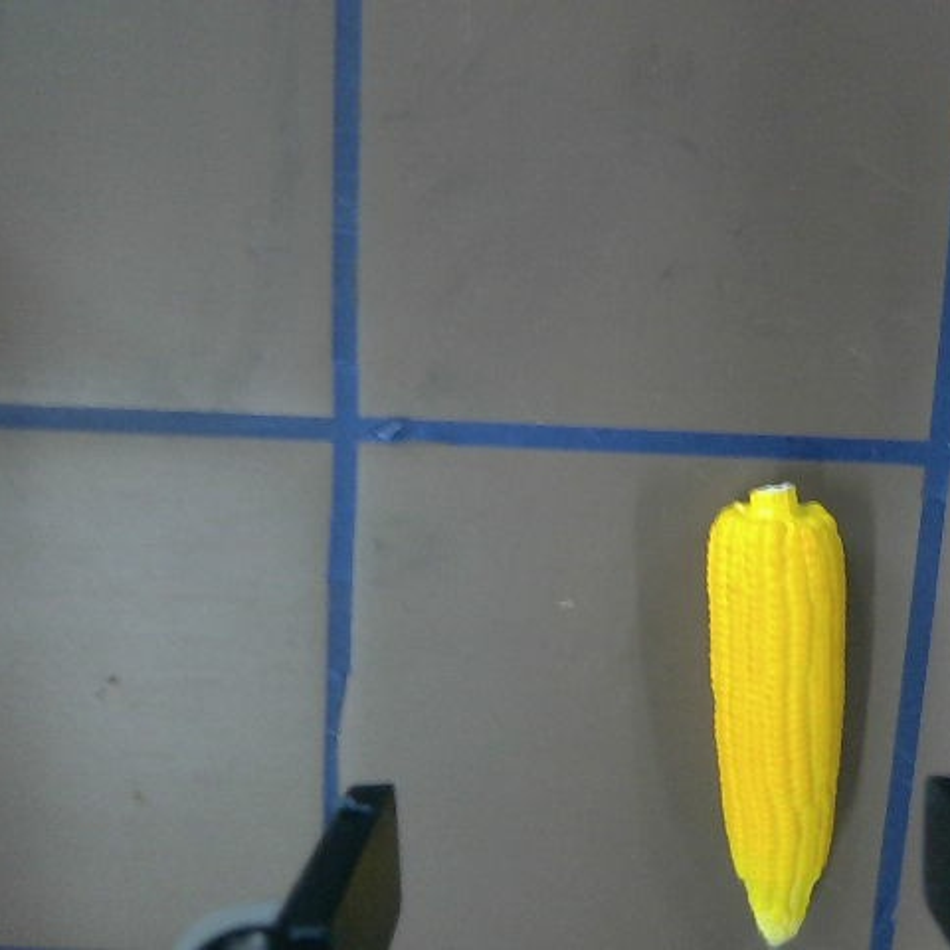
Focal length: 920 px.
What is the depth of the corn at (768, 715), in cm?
34.0
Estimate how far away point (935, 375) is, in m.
0.358
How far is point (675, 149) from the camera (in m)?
0.345
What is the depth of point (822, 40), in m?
0.340
